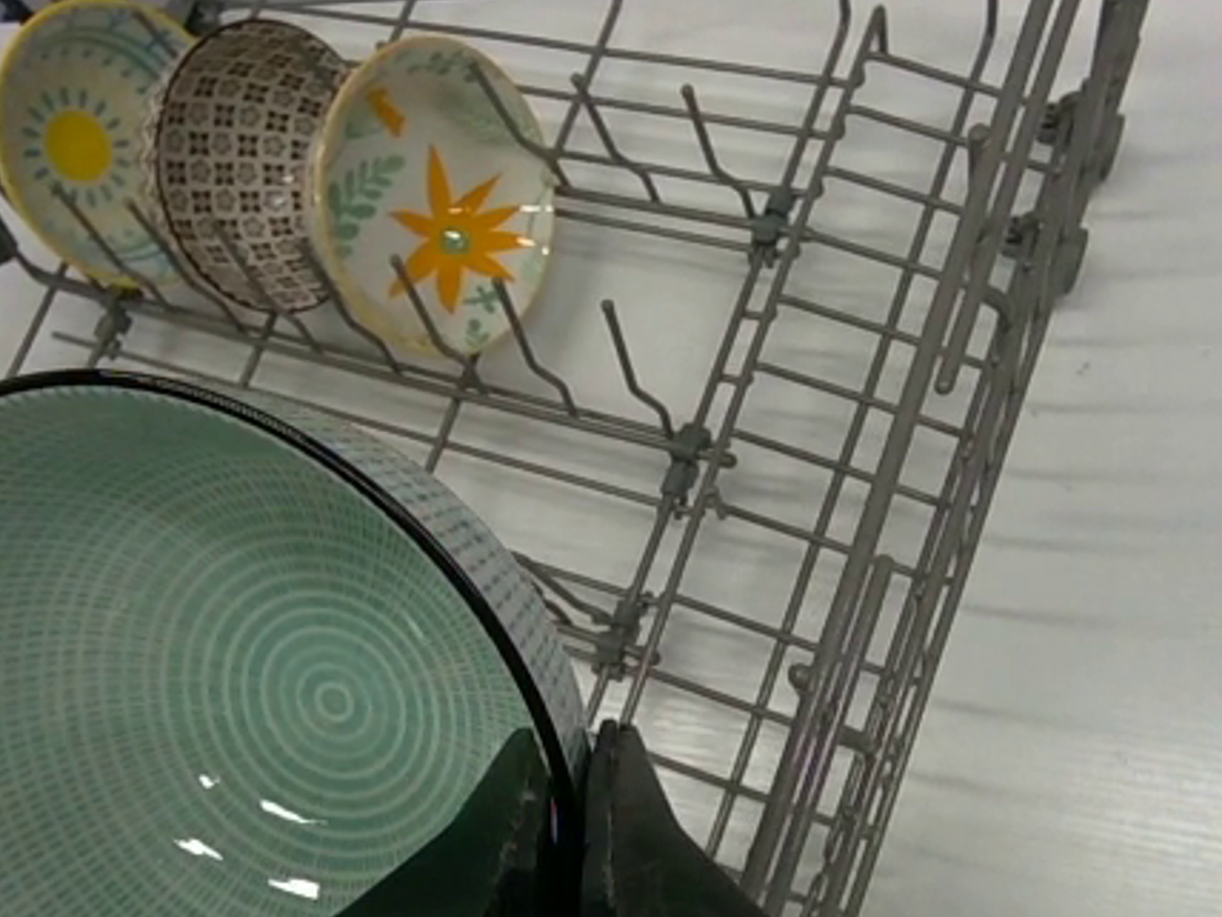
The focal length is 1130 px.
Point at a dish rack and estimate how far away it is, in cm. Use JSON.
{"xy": [763, 469], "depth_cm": 45.6}
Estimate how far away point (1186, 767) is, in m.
0.408
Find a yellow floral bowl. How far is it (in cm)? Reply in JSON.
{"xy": [84, 67], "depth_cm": 50.0}
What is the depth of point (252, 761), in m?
0.188
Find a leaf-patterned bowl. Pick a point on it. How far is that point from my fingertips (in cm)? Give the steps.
Where the fingertips would meet: pixel (580, 751), depth ~ 14.9 cm
Leaf-patterned bowl: pixel (426, 181), depth ~ 48.2 cm
Forward = object depth - fingertip depth = 48.2 - 14.9 = 33.3 cm
Right of the fingertips ~ -7.8 cm
Down from the fingertips ~ -20.1 cm
Total distance = sqrt(forward**2 + right**2 + down**2) = sqrt(33.3**2 + (-7.8)**2 + (-20.1)**2) = 39.7 cm
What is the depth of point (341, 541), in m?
0.169
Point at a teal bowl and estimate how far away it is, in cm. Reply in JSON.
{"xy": [235, 655], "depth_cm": 18.5}
